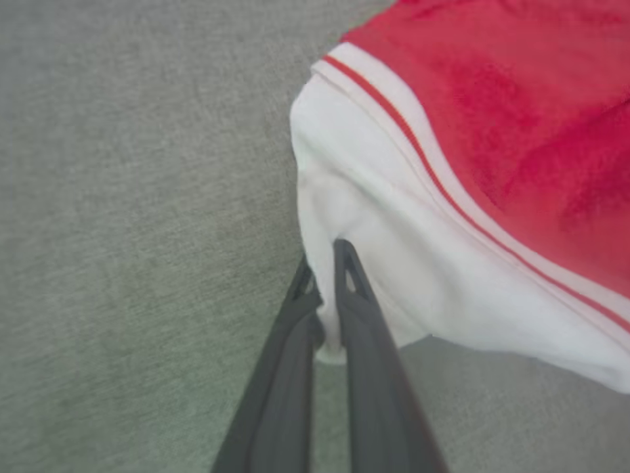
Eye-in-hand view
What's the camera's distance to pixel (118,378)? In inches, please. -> 4.4
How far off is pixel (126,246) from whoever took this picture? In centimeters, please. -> 11.6
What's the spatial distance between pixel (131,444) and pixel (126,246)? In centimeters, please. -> 6.6
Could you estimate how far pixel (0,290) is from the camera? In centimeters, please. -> 11.3
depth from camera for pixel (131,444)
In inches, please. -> 4.4
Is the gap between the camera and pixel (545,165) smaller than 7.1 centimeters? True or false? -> False
